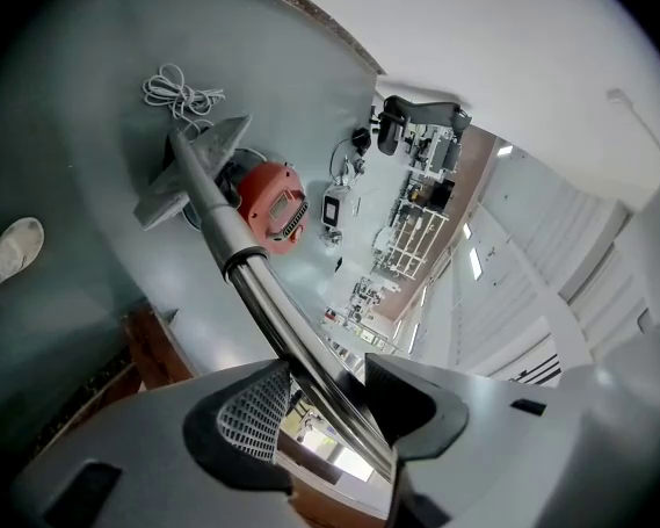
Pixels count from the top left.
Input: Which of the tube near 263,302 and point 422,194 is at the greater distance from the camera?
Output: Point 422,194.
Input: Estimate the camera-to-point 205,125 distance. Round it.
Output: Approximately 0.4 metres.
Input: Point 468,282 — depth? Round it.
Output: Approximately 3.7 metres.
